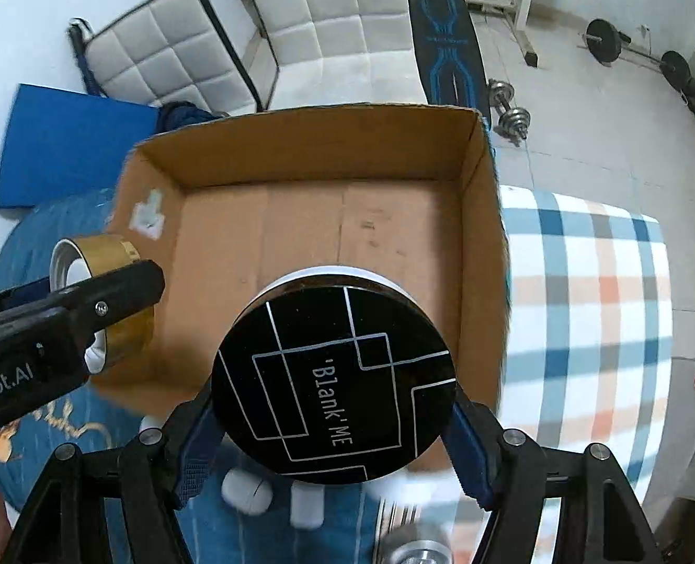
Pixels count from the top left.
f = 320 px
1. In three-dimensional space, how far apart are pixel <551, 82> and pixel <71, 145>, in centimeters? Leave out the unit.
203.5
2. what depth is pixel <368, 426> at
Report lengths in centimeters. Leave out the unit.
9.9
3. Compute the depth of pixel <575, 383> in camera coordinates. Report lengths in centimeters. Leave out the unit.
34.7
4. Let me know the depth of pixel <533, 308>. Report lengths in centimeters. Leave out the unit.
37.3
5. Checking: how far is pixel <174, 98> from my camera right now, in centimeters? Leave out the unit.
67.6
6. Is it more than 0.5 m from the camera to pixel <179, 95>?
yes
